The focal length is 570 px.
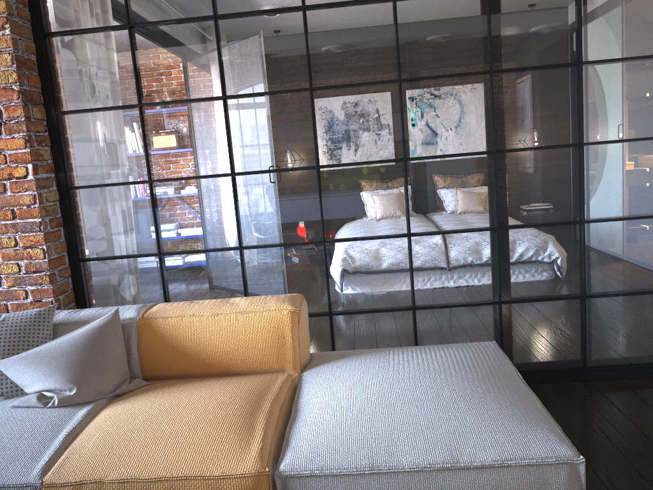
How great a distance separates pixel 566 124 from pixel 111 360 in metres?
2.29

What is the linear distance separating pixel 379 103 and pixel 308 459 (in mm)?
1724

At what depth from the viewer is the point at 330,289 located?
289 centimetres

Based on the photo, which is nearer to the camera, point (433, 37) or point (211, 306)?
point (211, 306)

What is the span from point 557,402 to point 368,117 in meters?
1.63

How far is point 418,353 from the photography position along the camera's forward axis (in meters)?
2.36

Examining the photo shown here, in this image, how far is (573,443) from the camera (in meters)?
2.31

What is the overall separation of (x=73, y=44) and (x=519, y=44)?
2.15 metres

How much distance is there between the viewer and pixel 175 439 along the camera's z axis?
1.78 meters

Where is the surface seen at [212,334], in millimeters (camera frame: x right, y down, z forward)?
(-478, 359, 2362)

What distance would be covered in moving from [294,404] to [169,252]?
3.97ft

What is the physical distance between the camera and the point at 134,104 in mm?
2789

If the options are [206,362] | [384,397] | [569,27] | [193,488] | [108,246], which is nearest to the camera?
[193,488]

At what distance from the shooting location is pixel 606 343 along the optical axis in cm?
286

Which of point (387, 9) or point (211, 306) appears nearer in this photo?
point (211, 306)

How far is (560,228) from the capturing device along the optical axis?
278 centimetres

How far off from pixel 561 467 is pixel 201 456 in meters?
1.04

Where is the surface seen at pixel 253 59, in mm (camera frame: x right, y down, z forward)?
(-352, -915, 2729)

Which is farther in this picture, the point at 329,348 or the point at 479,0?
the point at 329,348

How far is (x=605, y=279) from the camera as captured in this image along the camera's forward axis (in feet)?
9.20

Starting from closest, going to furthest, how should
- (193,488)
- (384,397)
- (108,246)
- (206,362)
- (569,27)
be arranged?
(193,488), (384,397), (206,362), (569,27), (108,246)

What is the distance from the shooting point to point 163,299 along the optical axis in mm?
2947

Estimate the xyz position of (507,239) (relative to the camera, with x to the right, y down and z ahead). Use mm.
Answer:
(898, -45, 2800)
